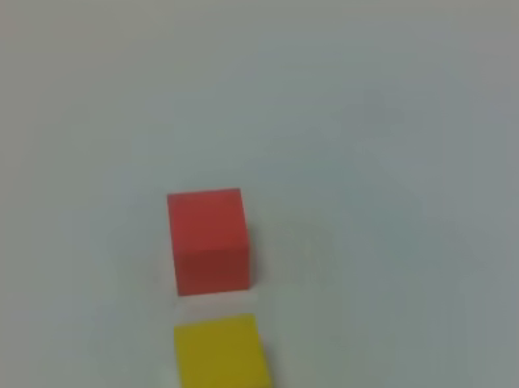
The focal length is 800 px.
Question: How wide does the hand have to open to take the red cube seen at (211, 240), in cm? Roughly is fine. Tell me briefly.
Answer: The breadth of the red cube seen at (211, 240) is about 4 centimetres.

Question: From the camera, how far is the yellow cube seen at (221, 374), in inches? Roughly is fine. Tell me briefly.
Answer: In this image, the depth of the yellow cube seen at (221, 374) is roughly 15 inches.

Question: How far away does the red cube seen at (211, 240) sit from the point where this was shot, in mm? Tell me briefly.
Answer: The distance from the camera to the red cube seen at (211, 240) is 416 millimetres.

